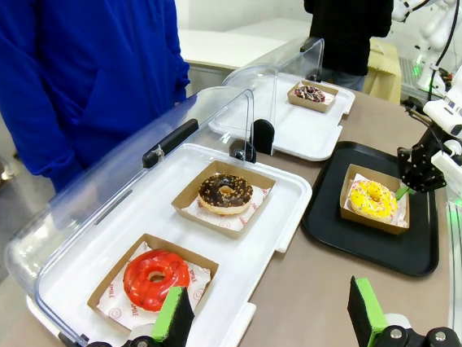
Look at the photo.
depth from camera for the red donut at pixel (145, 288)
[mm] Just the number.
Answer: 357
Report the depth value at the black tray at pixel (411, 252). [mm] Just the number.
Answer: 463
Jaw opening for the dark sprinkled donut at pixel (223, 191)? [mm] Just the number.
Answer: 92
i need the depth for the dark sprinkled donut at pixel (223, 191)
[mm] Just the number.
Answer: 505
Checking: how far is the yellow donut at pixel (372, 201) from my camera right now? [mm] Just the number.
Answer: 515
